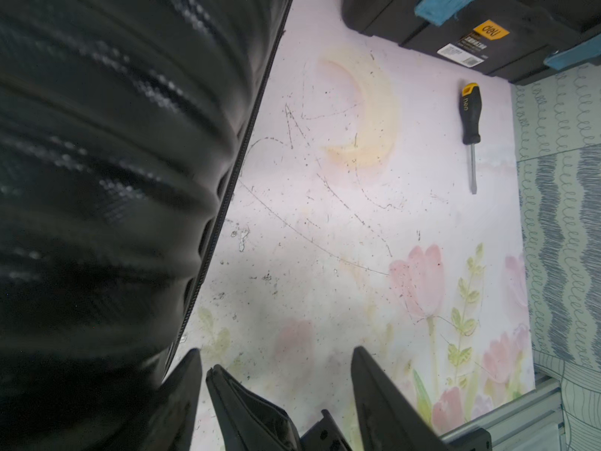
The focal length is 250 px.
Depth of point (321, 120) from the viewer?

Somewhere near 32.1 centimeters.

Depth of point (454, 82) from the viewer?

Somewhere near 42.8 centimeters.

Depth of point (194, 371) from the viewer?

Somewhere near 8.7 centimeters.

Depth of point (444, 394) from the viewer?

Somewhere near 40.1 centimeters.

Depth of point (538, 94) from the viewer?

Somewhere near 51.9 centimeters.

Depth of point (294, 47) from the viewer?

Somewhere near 30.7 centimeters.

